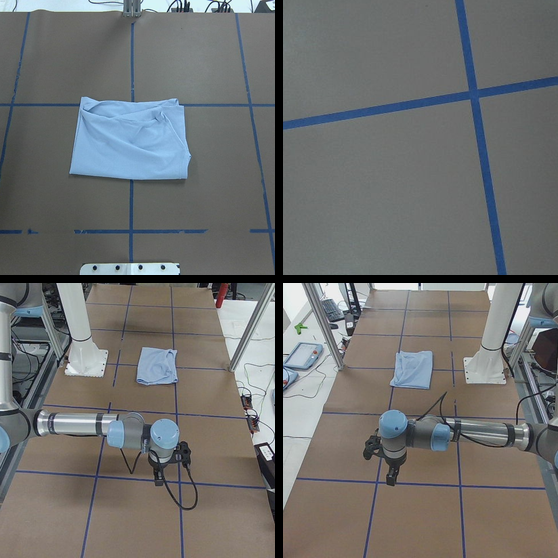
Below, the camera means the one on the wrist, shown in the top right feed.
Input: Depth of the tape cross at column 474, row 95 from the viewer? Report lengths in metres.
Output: 0.365
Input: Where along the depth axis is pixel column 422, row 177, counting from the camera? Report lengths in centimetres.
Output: 37.4
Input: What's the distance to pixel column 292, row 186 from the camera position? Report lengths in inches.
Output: 15.5
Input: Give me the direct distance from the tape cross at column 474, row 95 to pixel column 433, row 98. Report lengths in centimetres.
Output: 4.9
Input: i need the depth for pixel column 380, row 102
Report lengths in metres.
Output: 0.379
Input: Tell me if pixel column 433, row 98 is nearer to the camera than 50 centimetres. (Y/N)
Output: Y
